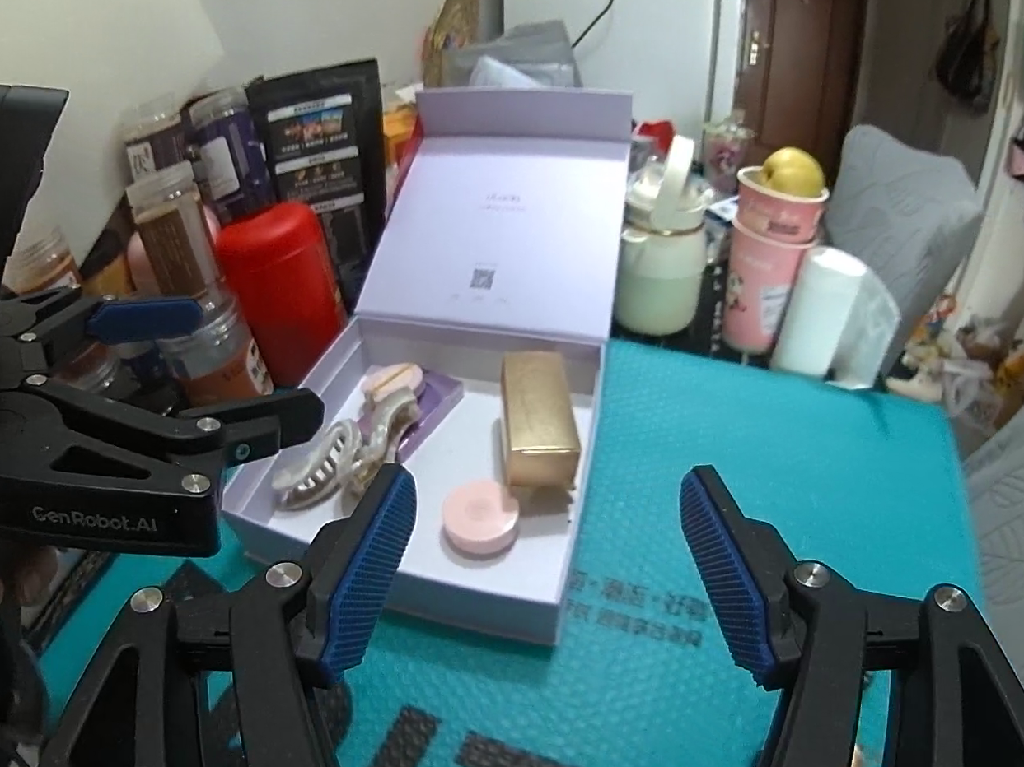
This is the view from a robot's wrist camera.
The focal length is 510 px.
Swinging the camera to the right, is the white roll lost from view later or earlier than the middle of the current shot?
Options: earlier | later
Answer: later
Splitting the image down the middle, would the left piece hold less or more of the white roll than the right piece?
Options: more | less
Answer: less
